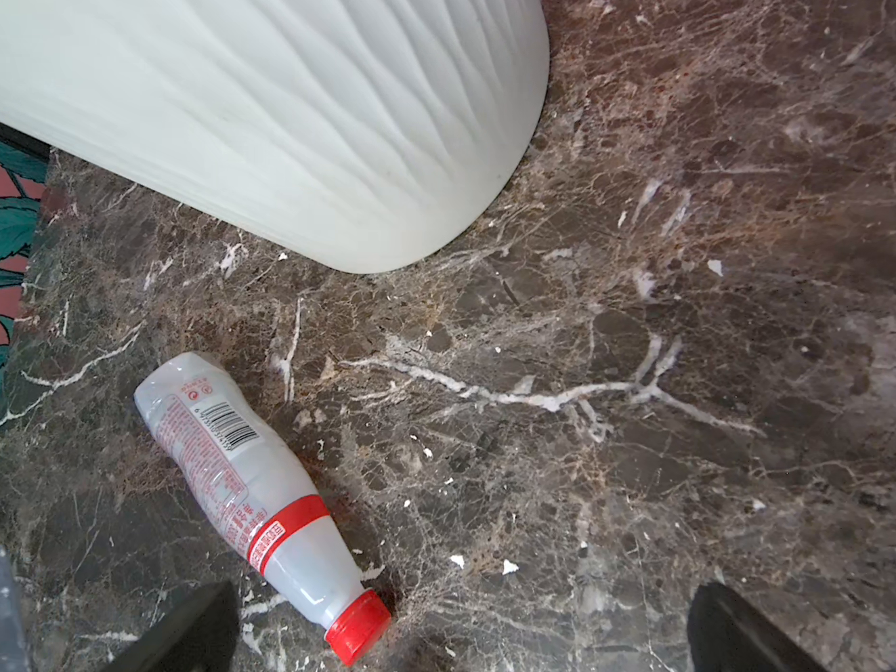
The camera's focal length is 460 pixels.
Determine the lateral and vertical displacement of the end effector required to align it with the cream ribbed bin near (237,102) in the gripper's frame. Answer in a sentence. The move is 7.7 cm left and 8.7 cm up.
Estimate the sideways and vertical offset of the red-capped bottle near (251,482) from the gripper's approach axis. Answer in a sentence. The alignment correction needed for the red-capped bottle near (251,482) in gripper coordinates is 11.2 cm left and 8.2 cm down.
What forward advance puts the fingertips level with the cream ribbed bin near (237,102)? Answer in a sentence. I'd say 10.9 cm.
